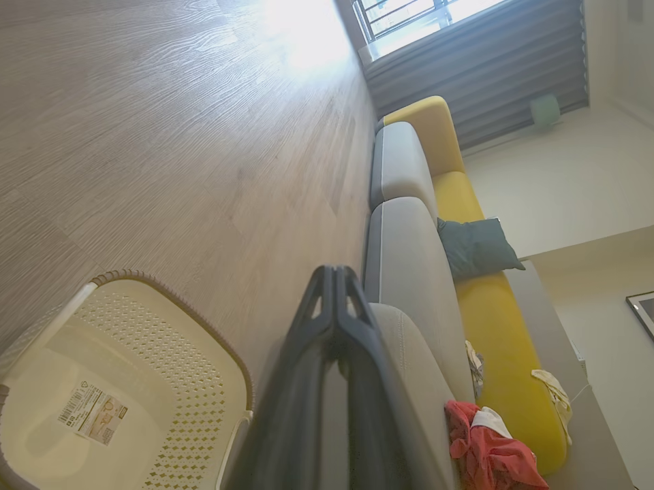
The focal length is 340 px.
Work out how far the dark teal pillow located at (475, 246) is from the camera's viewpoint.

194.5 cm.

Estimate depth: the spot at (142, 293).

43.6 cm.

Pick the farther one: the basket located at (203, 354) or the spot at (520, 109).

The spot at (520, 109).

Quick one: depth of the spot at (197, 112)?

82.3 cm.

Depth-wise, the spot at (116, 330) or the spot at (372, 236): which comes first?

The spot at (116, 330).

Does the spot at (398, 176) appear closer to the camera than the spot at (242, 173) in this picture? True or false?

False.

